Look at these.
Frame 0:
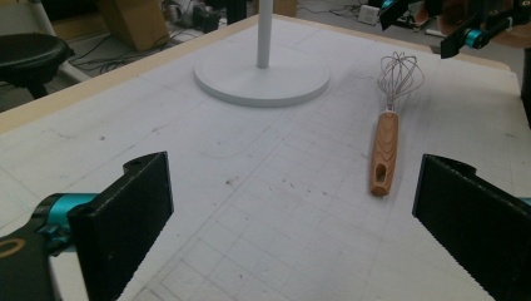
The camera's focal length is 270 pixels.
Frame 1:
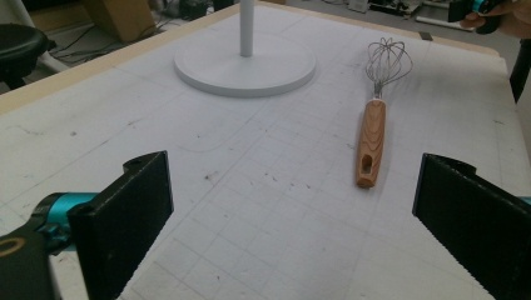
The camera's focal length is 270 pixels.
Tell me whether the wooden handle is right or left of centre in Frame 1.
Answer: right
